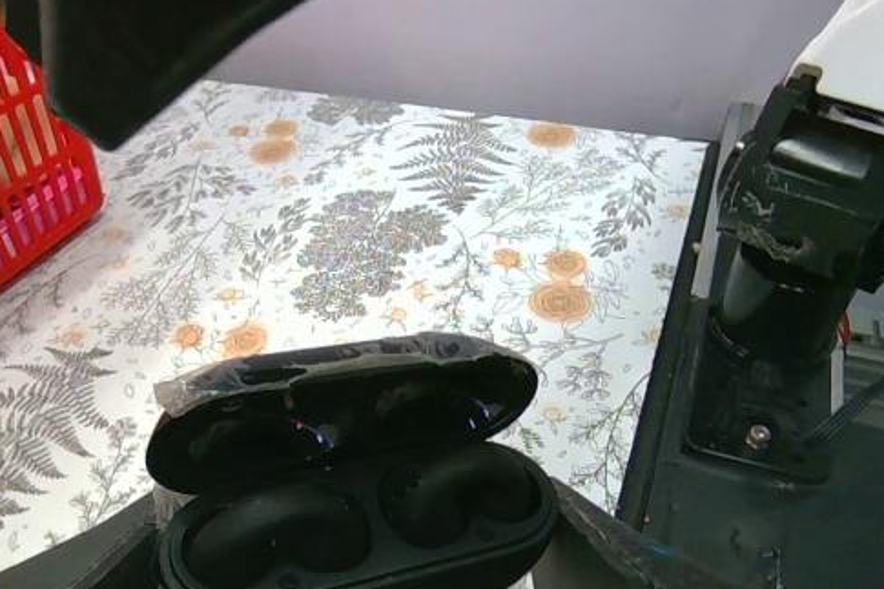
Which is the smaller object in reality, the black oval charging case seen at (358, 511) or the small dark rounded earbud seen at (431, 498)?
Answer: the small dark rounded earbud
Hey, the place where the small dark rounded earbud seen at (431, 498) is: how would the black oval charging case seen at (358, 511) have to move to get there, in the camera's left/right, up/down and forward/back? Roughly is fine.
Answer: right: 1cm, then up: 0cm, then forward: 0cm
